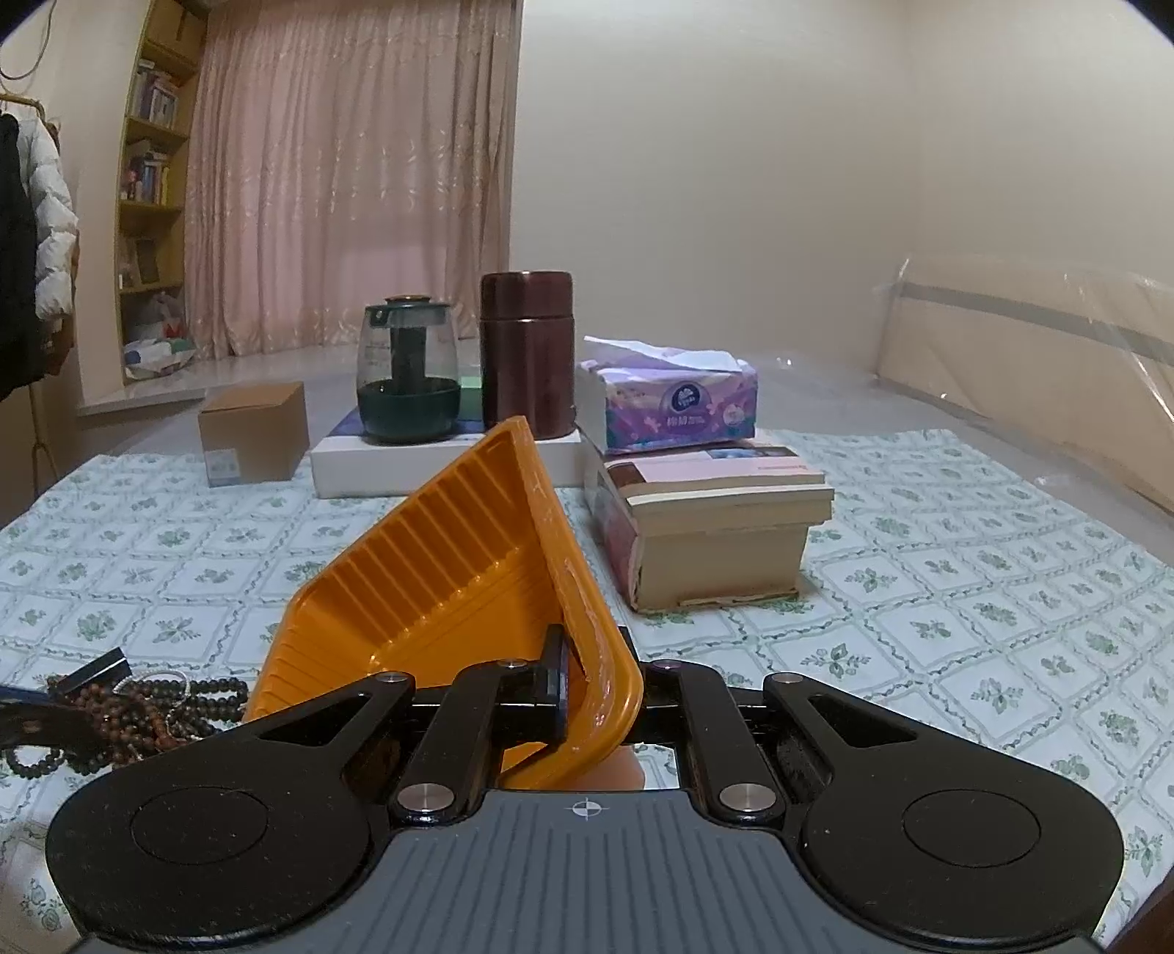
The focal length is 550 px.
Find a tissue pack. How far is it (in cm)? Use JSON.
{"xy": [642, 395], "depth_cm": 40.8}
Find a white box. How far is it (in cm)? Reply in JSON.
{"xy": [348, 465], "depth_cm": 57.7}
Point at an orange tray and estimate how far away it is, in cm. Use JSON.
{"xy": [462, 577], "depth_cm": 31.6}
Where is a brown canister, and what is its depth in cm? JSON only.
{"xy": [527, 319], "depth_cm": 57.7}
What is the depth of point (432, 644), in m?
0.29
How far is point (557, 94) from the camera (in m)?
1.16
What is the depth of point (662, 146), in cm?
126.0
